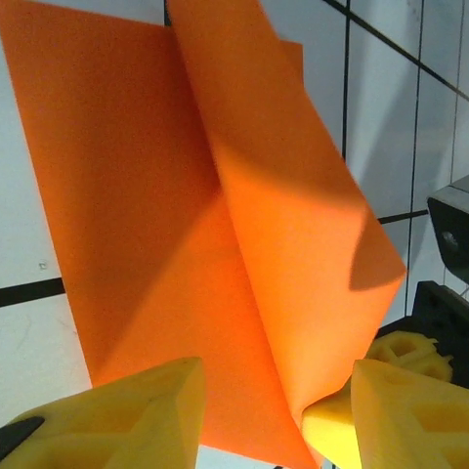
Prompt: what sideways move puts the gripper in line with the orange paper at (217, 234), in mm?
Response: Left 19 mm.

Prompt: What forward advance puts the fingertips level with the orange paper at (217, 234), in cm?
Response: 4.3 cm.

